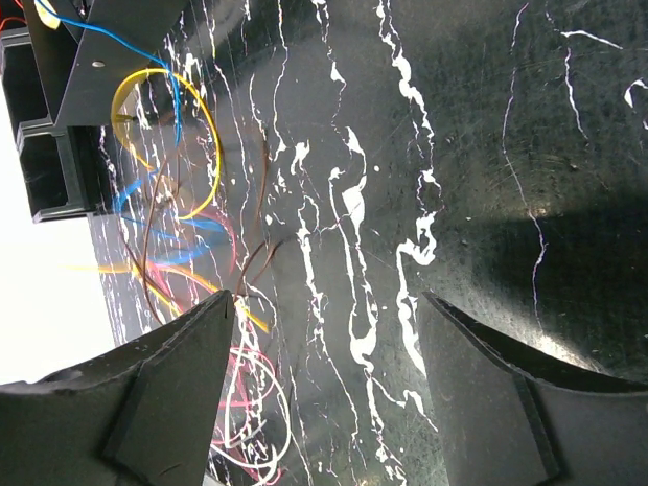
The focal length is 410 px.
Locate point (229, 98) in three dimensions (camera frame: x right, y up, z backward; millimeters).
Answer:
(-63, 96, -275)

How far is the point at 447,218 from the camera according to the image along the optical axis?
0.161 metres

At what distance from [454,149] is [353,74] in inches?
2.49

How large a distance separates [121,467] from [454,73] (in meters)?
0.152

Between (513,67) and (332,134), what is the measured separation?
0.091m

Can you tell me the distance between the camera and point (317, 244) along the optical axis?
0.228 meters

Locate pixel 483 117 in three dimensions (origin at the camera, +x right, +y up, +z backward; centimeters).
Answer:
(5.6, 4.4, -14.3)

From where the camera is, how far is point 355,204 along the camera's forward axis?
200mm

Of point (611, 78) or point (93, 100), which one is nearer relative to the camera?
point (611, 78)

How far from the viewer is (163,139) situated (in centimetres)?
38.0

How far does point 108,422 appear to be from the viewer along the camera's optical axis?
6.4 cm

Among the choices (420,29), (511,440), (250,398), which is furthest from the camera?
(250,398)

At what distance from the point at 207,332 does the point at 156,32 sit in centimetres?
24.9

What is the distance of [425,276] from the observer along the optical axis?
0.570ft

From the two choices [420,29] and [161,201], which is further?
[161,201]

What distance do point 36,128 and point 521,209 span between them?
2.112ft

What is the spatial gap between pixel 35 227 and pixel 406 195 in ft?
2.568

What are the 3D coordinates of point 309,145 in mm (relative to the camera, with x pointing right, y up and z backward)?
(-8, 52, -218)

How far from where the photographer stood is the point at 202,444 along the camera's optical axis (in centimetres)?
11.0

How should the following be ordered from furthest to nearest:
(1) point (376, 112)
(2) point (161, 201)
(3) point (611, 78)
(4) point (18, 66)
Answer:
(4) point (18, 66), (2) point (161, 201), (1) point (376, 112), (3) point (611, 78)

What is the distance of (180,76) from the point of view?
1.077ft

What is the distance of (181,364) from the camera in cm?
9.4

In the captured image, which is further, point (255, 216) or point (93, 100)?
point (93, 100)
